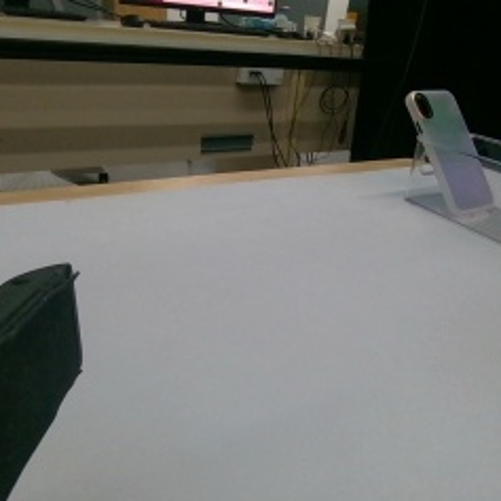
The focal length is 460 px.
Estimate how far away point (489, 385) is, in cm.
25.3
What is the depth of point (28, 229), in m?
0.381
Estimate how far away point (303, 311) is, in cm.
30.5
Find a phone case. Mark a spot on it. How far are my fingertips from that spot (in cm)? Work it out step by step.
Where the fingertips would meet: at (280, 284), depth ≈ 11.4 cm
Phone case: at (447, 149), depth ≈ 49.2 cm
Forward = object depth − fingertip depth = 49.2 − 11.4 = 37.8 cm
Right of the fingertips ≈ 21.2 cm
Down from the fingertips ≈ -12.0 cm
Distance = √(forward² + right² + down²) = √(37.8² + 21.2² + (-12.0)²) = 45.0 cm
